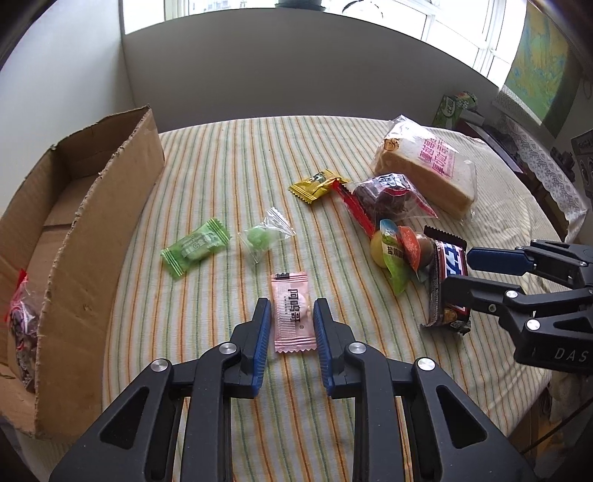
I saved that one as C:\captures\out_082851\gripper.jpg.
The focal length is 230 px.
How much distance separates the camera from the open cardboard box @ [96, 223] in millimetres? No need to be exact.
Approximately 93 mm.
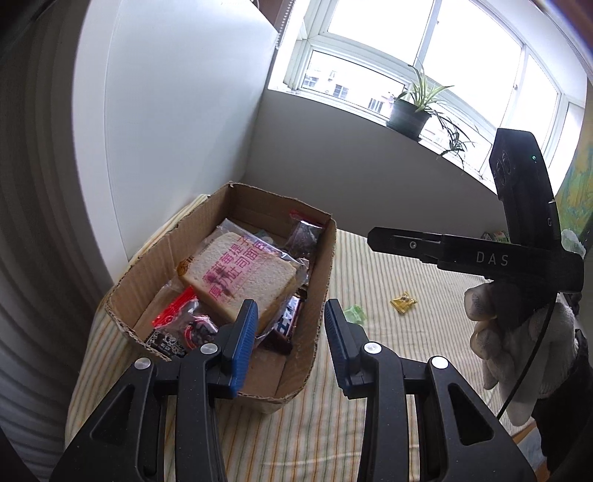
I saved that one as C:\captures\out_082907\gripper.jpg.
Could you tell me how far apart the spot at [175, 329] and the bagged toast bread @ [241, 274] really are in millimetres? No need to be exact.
Approximately 80 mm.
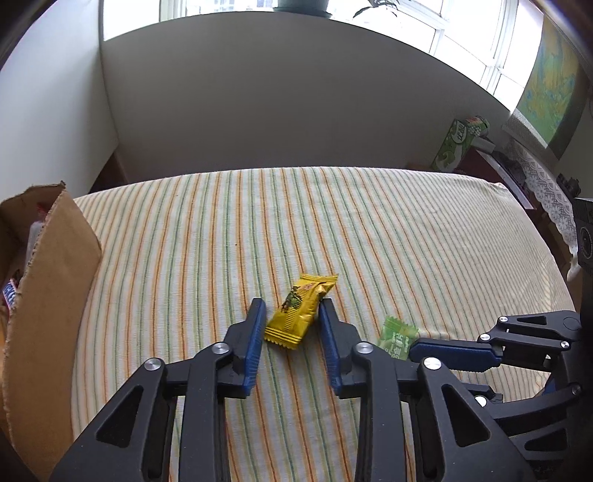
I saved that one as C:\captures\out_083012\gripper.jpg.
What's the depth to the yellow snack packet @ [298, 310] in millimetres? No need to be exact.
Approximately 115 mm.
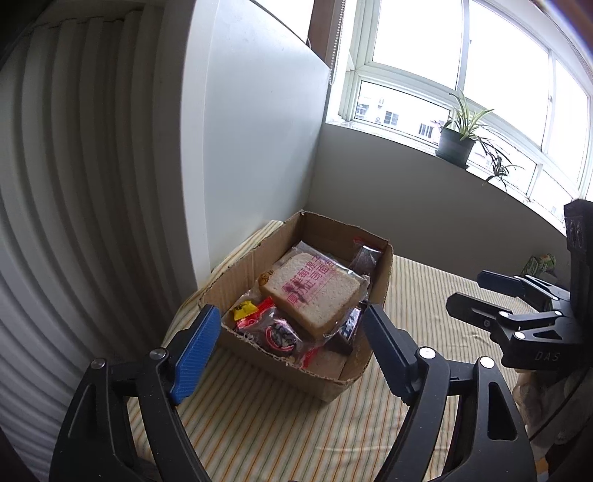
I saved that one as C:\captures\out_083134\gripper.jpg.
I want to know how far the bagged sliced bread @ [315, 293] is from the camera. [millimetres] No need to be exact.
Approximately 249 mm.
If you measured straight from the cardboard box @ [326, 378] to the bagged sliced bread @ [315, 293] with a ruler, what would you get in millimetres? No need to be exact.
Approximately 107 mm.
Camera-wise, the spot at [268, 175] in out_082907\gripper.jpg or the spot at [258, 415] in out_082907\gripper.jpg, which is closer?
The spot at [258, 415] in out_082907\gripper.jpg.
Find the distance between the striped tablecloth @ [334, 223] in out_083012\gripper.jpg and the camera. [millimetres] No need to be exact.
Approximately 169 mm.
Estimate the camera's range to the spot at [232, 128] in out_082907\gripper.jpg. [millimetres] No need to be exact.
Approximately 473 mm.
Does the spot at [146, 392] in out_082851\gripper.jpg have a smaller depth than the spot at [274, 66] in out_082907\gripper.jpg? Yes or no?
Yes.
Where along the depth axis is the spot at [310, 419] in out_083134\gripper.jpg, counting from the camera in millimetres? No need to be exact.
Approximately 173 mm.
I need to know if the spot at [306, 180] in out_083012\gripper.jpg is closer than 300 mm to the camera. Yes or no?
Yes.
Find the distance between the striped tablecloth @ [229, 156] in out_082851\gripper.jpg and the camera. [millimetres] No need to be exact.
Approximately 201 mm.
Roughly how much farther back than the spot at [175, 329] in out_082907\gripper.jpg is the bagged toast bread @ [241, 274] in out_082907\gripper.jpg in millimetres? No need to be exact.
Approximately 44 mm.
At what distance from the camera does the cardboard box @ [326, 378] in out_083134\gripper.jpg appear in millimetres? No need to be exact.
Approximately 155 mm.
